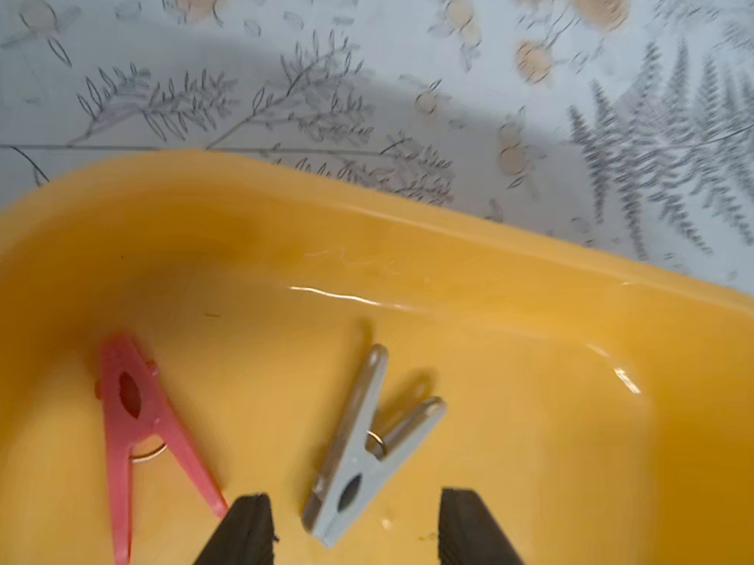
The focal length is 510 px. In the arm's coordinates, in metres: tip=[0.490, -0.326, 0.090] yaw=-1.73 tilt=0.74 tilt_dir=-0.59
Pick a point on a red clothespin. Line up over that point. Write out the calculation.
Red clothespin: at (135, 435)
Going straight down, the gripper lands at: (275, 444)
Gap right in the image: about -0.038 m
Gap up in the image: about 0.005 m
Image right, in the arm's axes = (cos(yaw), sin(yaw)) = (cos(-1.73), sin(-1.73)) = (-0.159, -0.987)
Image up, in the arm's axes = (-sin(yaw), cos(yaw)) = (0.987, -0.159)
Move = gap right * image right + gap up * image up = -0.038 * (-0.159, -0.987) + 0.005 * (0.987, -0.159) = (0.011, 0.037) m
New position = tip + move = (0.490, -0.326) + (0.011, 0.037) = (0.501, -0.289) m
Distance to move = sqrt(0.011^2 + 0.037^2) = 0.039 m
Already lined up (within 0.02 m)? 0.039 >= 0.02, so no
